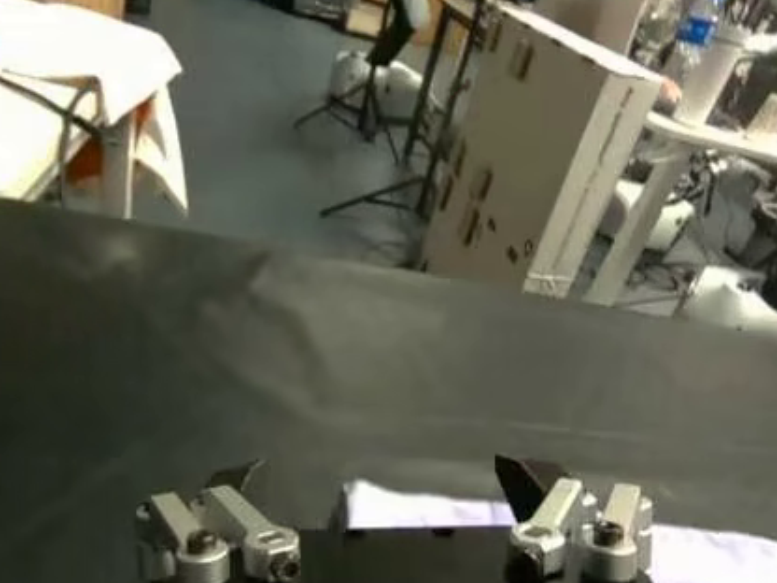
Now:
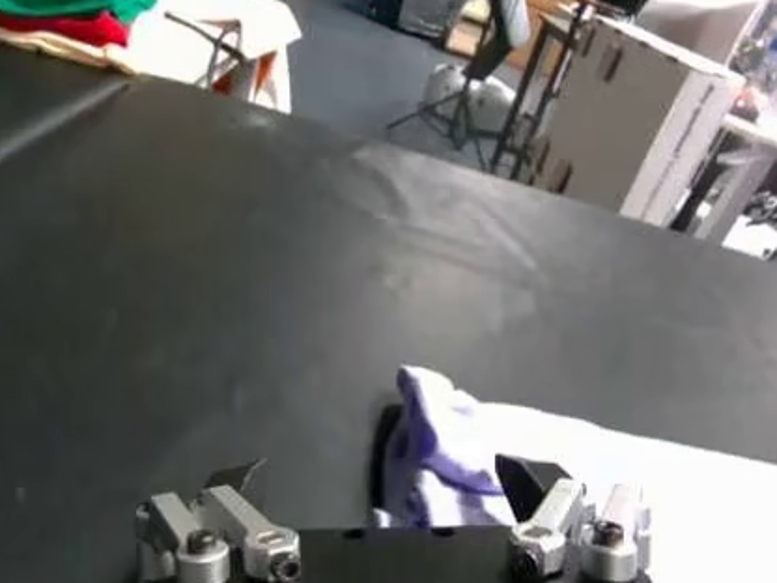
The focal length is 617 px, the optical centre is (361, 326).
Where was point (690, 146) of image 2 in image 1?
[613, 154]
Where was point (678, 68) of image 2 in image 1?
[596, 71]
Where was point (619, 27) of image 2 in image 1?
[525, 19]
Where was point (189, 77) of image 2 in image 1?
[31, 172]
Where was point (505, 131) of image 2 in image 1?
[416, 118]
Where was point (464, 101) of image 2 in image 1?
[370, 91]
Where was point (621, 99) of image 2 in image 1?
[537, 97]
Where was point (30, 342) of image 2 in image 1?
out of view
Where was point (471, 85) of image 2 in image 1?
[376, 72]
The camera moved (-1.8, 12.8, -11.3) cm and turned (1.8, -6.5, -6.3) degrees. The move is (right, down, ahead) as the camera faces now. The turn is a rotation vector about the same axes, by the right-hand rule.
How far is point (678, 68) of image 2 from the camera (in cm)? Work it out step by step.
In image 1: (596, 71)
Lens distortion: small
Corrected for the turn = (596, 71) rotated by (-1.8, 6.5, 6.3) degrees = (704, 113)
Shift in y = 113 − 68 = 45 px
Pixels from centre = 113 − 326 = -213 px
Depth = (focal length × move down − pixels from centre × move ahead) ÷ shift = (617 × 12.8 − (-213) × (-11.3)) ÷ 45 = (7897.6 − 2406.9) ÷ 45 = 5490.7 ÷ 45 = 122.0 cm
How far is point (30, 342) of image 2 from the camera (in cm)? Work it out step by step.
In image 1: out of view, so can't triangulate
Depth ≈ 26.3 cm
